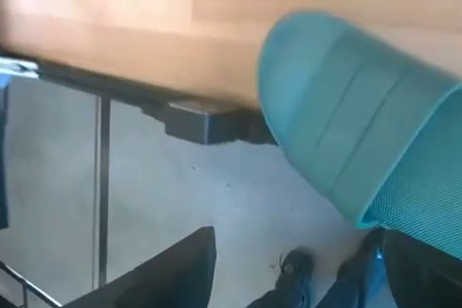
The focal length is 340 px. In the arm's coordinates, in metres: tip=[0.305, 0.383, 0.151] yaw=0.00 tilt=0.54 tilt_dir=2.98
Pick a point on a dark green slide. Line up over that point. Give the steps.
Dark green slide: at (420, 164)
Going straight down, the gripper lands at: (381, 175)
Offset right in the image ≈ 0.019 m
Offset up in the image ≈ 0.005 m
Image right, in the arm's axes = (cos(yaw), sin(yaw)) = (cos(0.00), sin(0.00)) = (1.000, 0.000)
Image up, in the arm's axes = (-sin(yaw), cos(yaw)) = (0.000, 1.000)
Move = offset right × image right + offset up × image up = 0.019 × (1.000, 0.000) + 0.005 × (0.000, 1.000) = (0.019, 0.005) m
Goal = tip + move = (0.305, 0.383) + (0.019, 0.005) = (0.324, 0.388) m
Distance to move = √(0.019² + 0.005²) = 0.01965 m
Lined up already (within 0.02 m)? 0.01965 < 0.02, so yes
